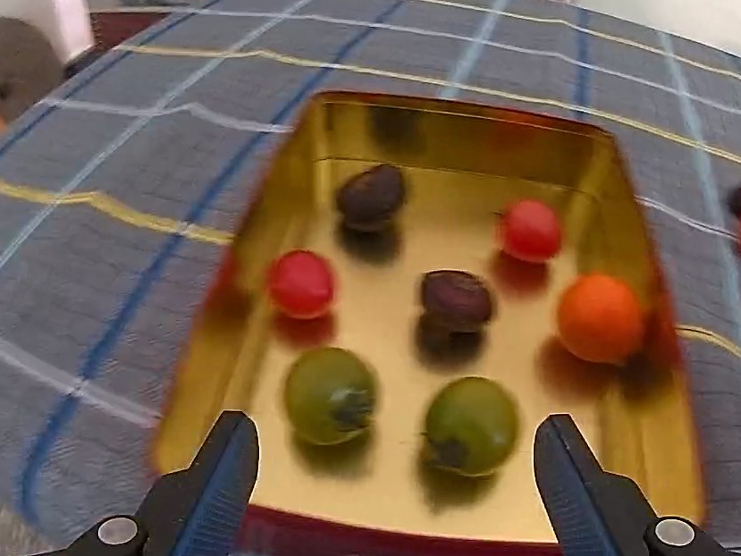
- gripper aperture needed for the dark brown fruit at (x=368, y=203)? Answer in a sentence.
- The physical width of the dark brown fruit at (x=368, y=203) comes out to 3.6 cm.
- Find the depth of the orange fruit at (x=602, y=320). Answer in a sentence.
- From where the picture was taken, the orange fruit at (x=602, y=320) is about 21.6 cm away.
